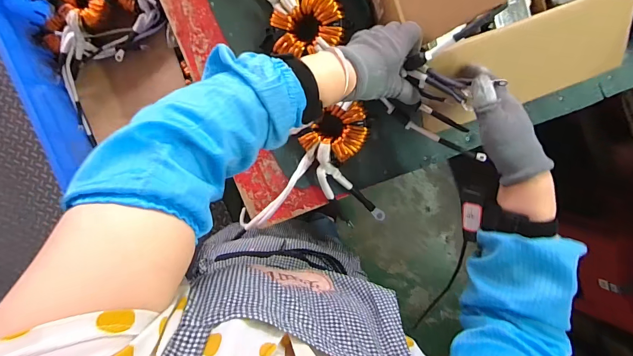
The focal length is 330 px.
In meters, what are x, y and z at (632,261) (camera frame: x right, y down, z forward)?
(1.104, 0.291, 1.160)

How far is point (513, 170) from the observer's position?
369 mm

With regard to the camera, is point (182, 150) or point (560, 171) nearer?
point (182, 150)

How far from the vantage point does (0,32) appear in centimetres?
73.7

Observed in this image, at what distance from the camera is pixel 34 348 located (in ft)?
0.56

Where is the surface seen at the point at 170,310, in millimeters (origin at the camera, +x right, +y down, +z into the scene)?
(-106, 96, 241)

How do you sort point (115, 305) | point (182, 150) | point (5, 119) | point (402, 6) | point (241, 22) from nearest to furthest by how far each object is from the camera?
1. point (115, 305)
2. point (182, 150)
3. point (402, 6)
4. point (241, 22)
5. point (5, 119)

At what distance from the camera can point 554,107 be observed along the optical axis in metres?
0.59

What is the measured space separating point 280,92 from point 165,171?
12.7 centimetres

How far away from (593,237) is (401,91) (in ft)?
4.74

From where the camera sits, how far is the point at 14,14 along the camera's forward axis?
0.78 m

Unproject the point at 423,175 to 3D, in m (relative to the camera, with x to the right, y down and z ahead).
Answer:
(0.425, -0.009, 1.319)

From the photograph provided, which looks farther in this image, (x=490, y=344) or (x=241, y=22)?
(x=241, y=22)

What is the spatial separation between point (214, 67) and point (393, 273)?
122.4 cm

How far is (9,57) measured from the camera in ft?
2.43

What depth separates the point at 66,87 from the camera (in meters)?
0.83

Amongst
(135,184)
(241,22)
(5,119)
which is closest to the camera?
(135,184)

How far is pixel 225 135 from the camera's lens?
286 mm

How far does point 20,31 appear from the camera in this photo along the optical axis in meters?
0.78

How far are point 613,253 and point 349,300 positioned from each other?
4.505ft

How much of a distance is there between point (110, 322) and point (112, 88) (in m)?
0.86

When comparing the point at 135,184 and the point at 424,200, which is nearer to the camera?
the point at 135,184

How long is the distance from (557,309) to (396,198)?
1015mm
